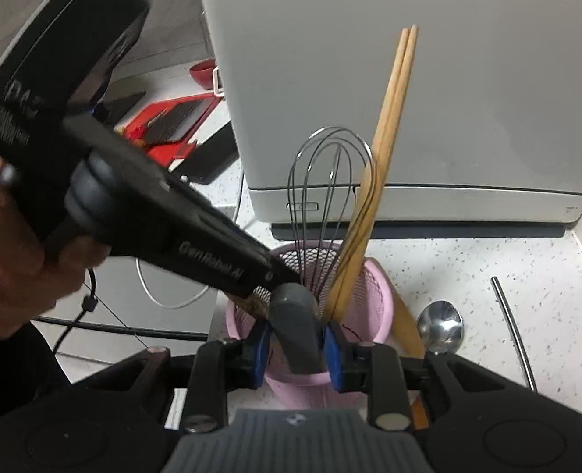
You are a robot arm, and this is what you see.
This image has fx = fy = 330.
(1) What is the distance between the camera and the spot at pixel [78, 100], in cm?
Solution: Approximately 9.6 cm.
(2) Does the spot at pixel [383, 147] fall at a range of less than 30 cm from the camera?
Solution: yes
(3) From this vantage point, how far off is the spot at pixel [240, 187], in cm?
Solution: I'd estimate 40.3 cm.
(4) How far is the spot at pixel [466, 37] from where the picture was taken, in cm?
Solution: About 17.0 cm.
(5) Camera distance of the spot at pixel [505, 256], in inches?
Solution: About 11.1 in from the camera.
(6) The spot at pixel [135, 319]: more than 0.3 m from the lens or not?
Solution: yes
